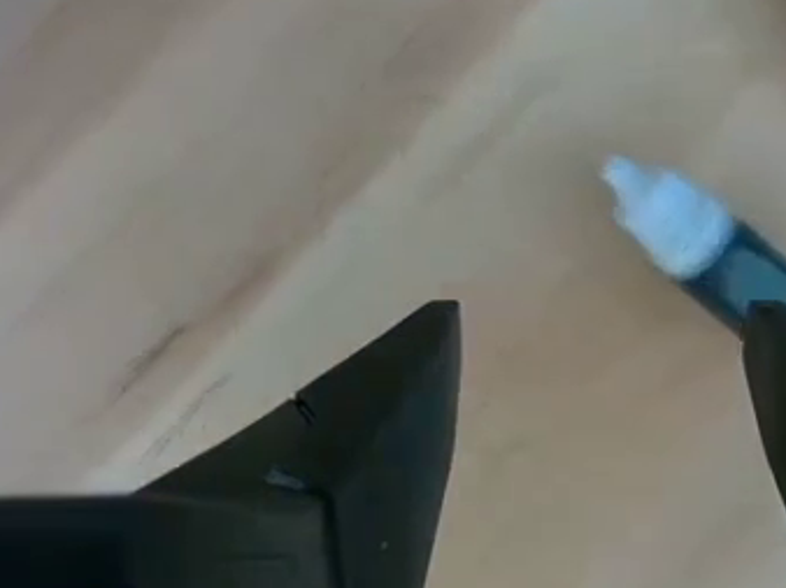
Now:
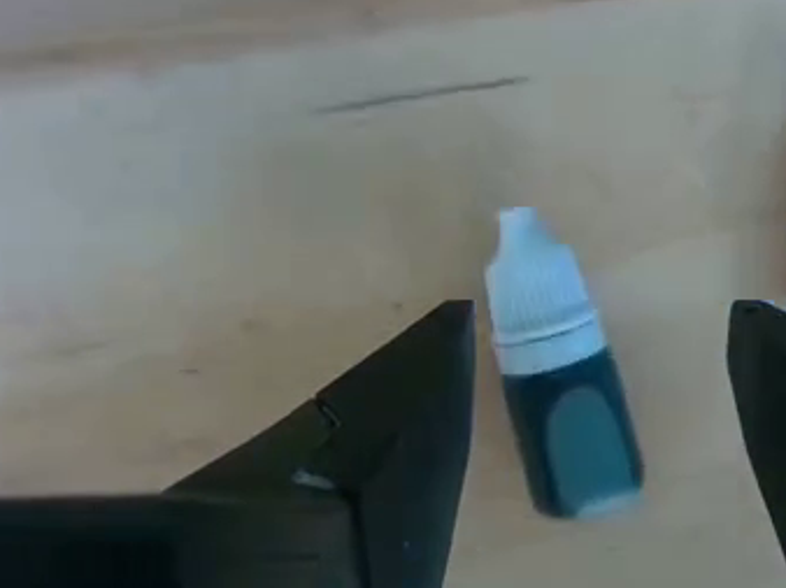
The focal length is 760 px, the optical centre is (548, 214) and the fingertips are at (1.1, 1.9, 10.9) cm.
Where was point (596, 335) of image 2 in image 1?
[720, 216]
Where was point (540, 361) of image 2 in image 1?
[696, 261]
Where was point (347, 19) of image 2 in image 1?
[409, 108]
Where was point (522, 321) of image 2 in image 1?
[668, 241]
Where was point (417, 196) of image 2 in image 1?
[541, 200]
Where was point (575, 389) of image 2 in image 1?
[730, 257]
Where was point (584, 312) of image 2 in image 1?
[705, 207]
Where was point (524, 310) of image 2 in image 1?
[665, 233]
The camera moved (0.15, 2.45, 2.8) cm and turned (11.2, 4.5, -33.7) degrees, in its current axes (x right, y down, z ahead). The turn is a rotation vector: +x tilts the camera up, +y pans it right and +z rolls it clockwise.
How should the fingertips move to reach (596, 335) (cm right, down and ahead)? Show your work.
In image 1: (720, 216)
Lens distortion: small
With the camera's turn undone = (720, 216) rotated by (-11.2, -4.5, 33.7) degrees = (592, 438)
Shift in y = 438 - 335 = 103 px
Pixels from centre = 438 - 214 = 224 px
Depth = (focal length × move down - pixels from centre × move ahead) / shift = (760 × 2.45 - 224 × 2.8) / 103 = (1862 - 627.2) / 103 = 1234.8 / 103 = 12.0 cm
Right of the camera = (x - centre x) × depth / focal length = (596 - 548) × 12.0 / 760 = 0.8 cm
Down from the camera = (y - centre y) × depth / focal length = (335 - 214) × 12.0 / 760 = 1.9 cm
Offset = (right, down, depth) - fingertips = (0.8, 1.9, 12.0) - (1.1, 1.9, 10.9) = (-0.3, 0.0, 1.1) cm
Between the fingers? maybe
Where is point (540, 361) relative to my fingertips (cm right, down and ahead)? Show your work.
In image 1: (696, 261)
Lens distortion: small
With the camera's turn undone = (696, 261) rotated by (-11.2, -4.5, 33.7) degrees = (547, 465)
Shift in y = 465 - 361 = 104 px
Pixels from centre = 465 - 214 = 251 px
Depth = (focal length × move down - pixels from centre × move ahead) / shift = (760 × 2.45 - 251 × 2.8) / 104 = (1862 - 702.8) / 104 = 1159.2 / 104 = 11.1 cm
Right of the camera = (x - centre x) × depth / focal length = (540 - 548) × 11.1 / 760 = -0.1 cm
Down from the camera = (y - centre y) × depth / focal length = (361 - 214) × 11.1 / 760 = 2.1 cm
Offset = (right, down, depth) - fingertips = (-0.1, 2.1, 11.1) - (1.1, 1.9, 10.9) = (-1.2, 0.2, 0.2) cm
Between the fingers? yes
